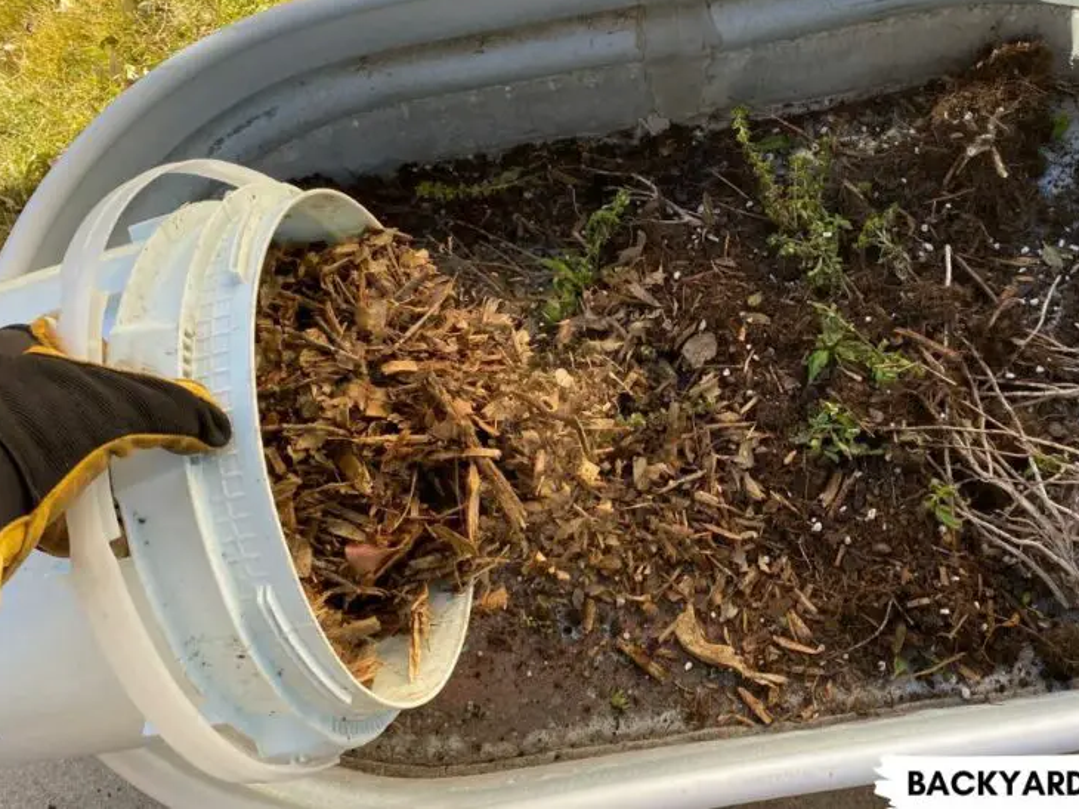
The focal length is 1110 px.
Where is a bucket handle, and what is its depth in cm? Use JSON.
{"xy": [107, 528], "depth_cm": 53.2}
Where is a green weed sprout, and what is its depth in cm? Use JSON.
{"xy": [797, 207], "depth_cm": 83.4}
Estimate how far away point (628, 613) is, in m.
0.808
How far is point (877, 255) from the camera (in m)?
0.852
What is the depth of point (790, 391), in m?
0.820
